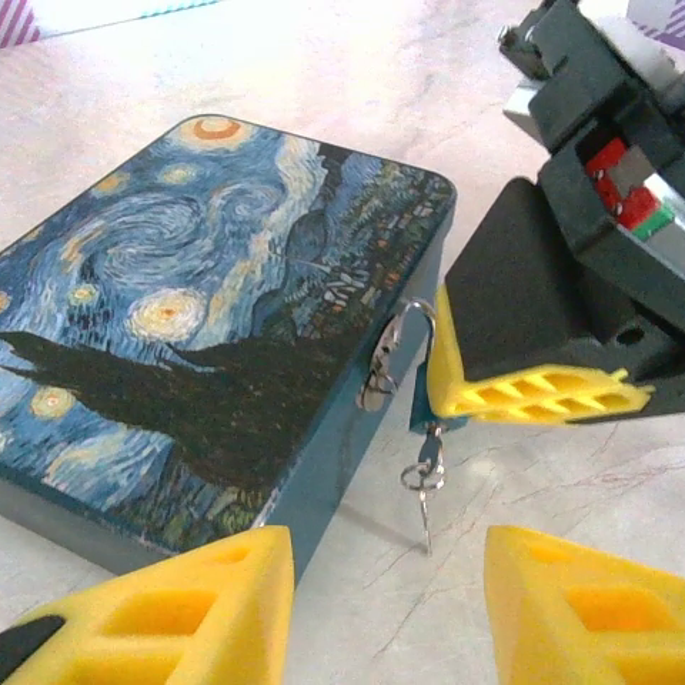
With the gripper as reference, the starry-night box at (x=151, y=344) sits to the left.
